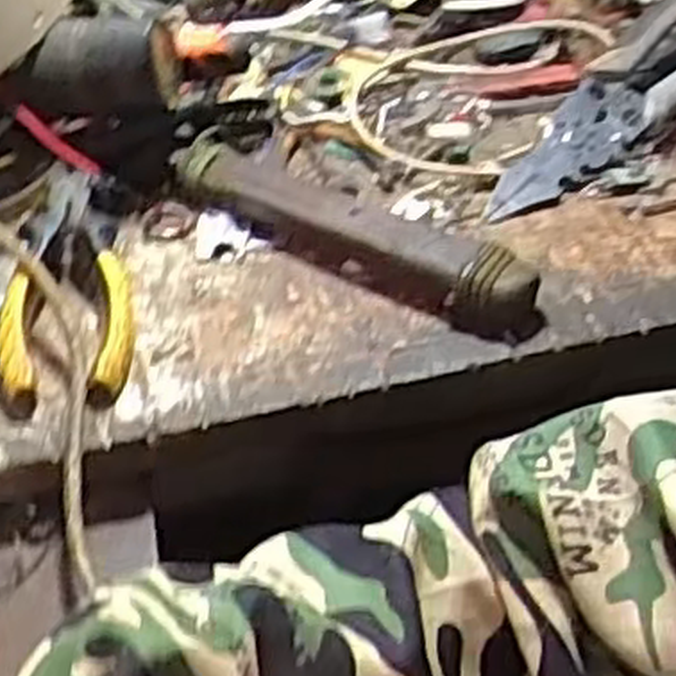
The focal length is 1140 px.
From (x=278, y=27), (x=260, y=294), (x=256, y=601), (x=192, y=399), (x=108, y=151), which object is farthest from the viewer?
(x=278, y=27)

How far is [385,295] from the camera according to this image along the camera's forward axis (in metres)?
0.54

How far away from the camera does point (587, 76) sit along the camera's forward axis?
63.2 cm

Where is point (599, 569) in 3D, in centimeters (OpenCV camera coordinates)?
(9.1, 8.1, 39.9)

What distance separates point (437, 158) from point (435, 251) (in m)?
0.12

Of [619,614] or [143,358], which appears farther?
[143,358]

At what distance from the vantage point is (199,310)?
547 mm

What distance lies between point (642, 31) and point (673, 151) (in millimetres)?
72

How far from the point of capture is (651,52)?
25.42 inches

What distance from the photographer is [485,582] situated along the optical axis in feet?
1.34

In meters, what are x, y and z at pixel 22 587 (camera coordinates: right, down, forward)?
(-0.130, 0.102, 0.462)

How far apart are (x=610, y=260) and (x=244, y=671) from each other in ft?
1.00

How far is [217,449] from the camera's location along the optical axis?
49.3 centimetres

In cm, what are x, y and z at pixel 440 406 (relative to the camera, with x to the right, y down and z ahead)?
(4.6, 3.1, 51.6)

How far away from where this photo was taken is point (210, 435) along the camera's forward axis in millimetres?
489

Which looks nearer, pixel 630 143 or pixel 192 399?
pixel 192 399

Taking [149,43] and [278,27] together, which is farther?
[278,27]

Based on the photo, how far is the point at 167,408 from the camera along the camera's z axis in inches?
19.32

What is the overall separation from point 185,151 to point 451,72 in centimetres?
18.7

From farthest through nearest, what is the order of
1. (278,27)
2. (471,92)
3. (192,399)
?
1. (278,27)
2. (471,92)
3. (192,399)

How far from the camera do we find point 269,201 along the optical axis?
581mm

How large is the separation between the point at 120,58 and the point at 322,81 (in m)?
0.15

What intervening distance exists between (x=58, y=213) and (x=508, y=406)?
243 mm
